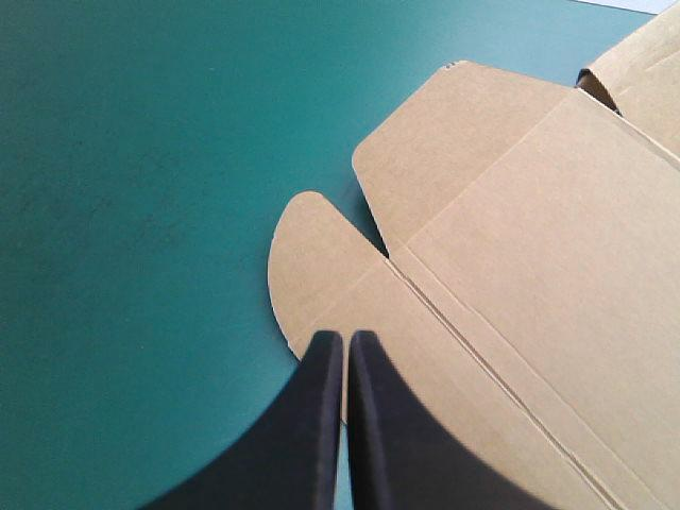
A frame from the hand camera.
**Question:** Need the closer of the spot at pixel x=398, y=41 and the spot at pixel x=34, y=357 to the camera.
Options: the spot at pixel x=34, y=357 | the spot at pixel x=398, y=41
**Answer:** the spot at pixel x=34, y=357

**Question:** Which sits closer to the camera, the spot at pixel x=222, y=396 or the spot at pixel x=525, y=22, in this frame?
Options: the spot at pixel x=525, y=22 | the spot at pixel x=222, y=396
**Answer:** the spot at pixel x=222, y=396

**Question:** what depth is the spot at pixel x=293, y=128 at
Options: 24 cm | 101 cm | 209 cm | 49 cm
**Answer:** 49 cm

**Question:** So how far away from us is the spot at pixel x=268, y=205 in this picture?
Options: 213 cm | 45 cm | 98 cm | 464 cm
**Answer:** 45 cm

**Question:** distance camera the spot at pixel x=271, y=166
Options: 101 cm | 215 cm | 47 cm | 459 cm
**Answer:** 47 cm

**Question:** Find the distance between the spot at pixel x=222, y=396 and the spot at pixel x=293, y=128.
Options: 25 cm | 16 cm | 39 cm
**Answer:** 25 cm

